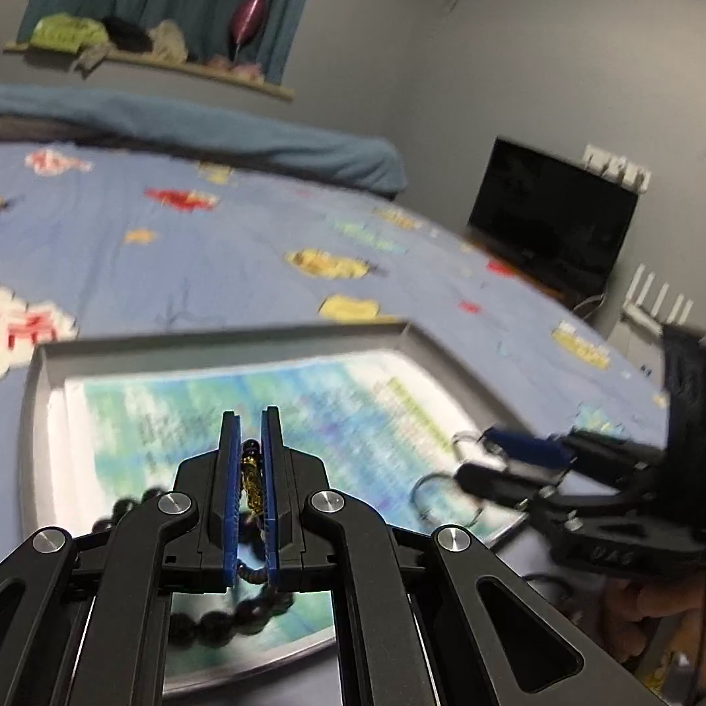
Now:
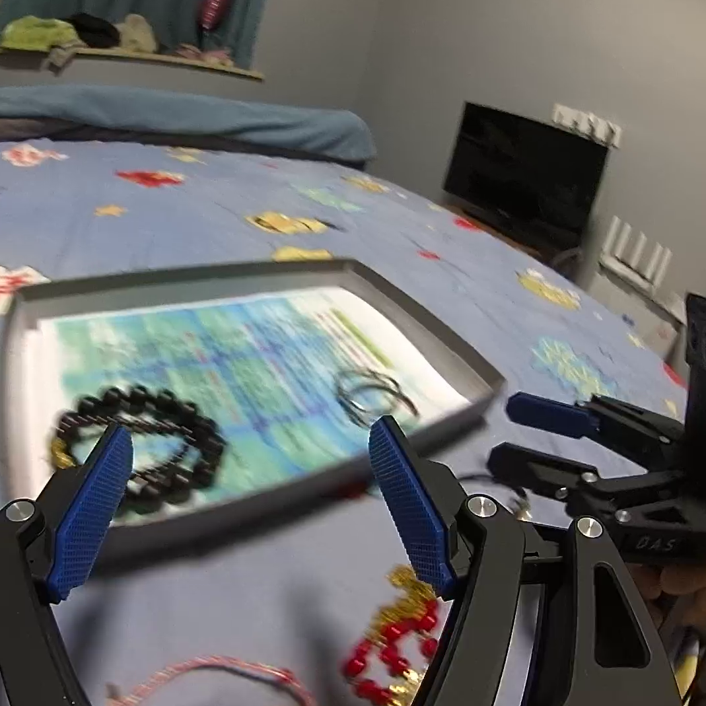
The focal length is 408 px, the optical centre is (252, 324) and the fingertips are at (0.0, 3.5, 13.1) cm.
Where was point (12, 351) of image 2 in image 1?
[35, 422]
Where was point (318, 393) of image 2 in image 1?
[381, 485]
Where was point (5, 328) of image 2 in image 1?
[28, 392]
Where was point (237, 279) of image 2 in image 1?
[291, 343]
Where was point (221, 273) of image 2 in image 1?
[275, 336]
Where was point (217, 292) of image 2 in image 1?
[269, 355]
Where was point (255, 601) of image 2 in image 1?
out of view
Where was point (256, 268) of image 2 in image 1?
[312, 331]
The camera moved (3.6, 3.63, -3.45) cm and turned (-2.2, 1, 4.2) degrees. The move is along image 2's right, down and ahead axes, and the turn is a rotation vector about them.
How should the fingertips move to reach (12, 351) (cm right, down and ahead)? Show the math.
Match in image 1: (35, 422)
Lens distortion: too large to triangulate
Estimated depth ≈ 21.3 cm
Right of the camera ≈ -14.4 cm
Down from the camera ≈ 1.6 cm
Offset = (right, down, depth) - fingertips = (-14.4, 1.6, 21.3) - (0.0, 3.5, 13.1) = (-14.4, -1.9, 8.2) cm
Would the fingertips close on that exact spot? no
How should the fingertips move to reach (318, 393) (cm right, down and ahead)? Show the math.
Match in image 1: (381, 485)
Lens distortion: too large to triangulate
Estimated depth ≈ 25.7 cm
Right of the camera = (x - centre x) × depth / focal length = (318 - 252) × 25.7 / 408 = 4.2 cm
Down from the camera = (y - centre y) × depth / focal length = (393 - 324) × 25.7 / 408 = 4.3 cm
Offset = (right, down, depth) - fingertips = (4.2, 4.3, 25.7) - (0.0, 3.5, 13.1) = (4.2, 0.8, 12.6) cm
Would the fingertips close on that exact spot? no
